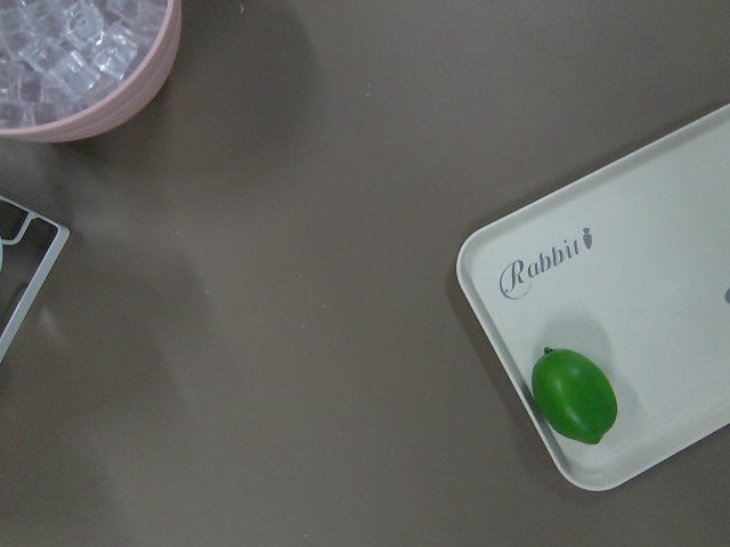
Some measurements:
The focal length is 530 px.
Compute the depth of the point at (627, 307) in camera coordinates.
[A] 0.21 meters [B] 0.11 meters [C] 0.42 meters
C
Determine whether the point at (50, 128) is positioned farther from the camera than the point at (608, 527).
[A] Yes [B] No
B
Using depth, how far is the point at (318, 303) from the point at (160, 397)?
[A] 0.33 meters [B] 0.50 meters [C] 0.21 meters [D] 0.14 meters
D
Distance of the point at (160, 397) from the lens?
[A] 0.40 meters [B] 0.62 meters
A
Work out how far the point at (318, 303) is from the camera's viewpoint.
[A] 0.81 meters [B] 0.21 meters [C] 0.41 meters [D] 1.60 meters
C
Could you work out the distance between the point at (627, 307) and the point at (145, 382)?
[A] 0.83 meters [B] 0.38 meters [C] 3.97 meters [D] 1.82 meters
B
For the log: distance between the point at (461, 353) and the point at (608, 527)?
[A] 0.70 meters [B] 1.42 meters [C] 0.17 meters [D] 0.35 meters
C
